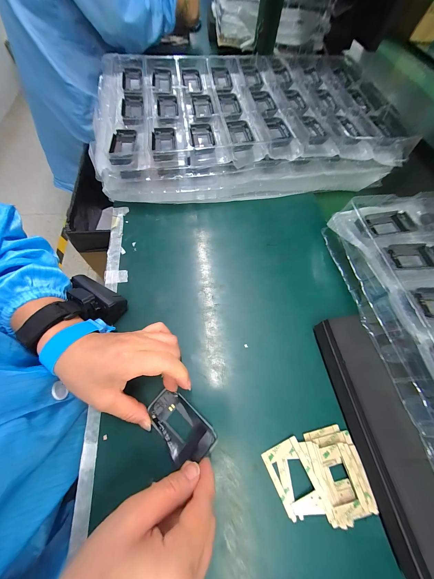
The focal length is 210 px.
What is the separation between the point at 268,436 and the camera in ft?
0.740

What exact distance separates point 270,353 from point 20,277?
0.946ft

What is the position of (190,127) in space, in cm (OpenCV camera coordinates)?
(-4.4, -27.2, 36.1)

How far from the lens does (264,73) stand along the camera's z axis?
476 mm

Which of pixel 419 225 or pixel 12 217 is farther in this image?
pixel 419 225

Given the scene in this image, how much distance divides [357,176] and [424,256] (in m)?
0.202

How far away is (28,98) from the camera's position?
2.482ft

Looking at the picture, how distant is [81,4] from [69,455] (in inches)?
35.20

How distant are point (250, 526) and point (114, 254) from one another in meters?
0.349

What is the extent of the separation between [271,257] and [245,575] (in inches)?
13.08

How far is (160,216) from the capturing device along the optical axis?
0.372m

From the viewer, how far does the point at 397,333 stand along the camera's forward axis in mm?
249

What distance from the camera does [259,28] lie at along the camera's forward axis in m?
0.521

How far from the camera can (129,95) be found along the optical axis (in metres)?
0.395

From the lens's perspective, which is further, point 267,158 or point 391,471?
point 267,158

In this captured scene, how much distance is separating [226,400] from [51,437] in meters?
0.171

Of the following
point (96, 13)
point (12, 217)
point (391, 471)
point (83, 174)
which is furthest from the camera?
point (83, 174)

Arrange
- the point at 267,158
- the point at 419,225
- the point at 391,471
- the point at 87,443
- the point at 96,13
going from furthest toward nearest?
the point at 96,13, the point at 267,158, the point at 419,225, the point at 87,443, the point at 391,471

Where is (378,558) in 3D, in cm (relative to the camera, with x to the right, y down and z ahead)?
(14.0, 23.5, 18.7)

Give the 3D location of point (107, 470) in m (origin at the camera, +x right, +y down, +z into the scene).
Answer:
(-0.106, 0.176, 0.209)

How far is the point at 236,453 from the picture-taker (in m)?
0.219

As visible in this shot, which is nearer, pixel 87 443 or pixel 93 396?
pixel 93 396

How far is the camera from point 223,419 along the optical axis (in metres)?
0.233
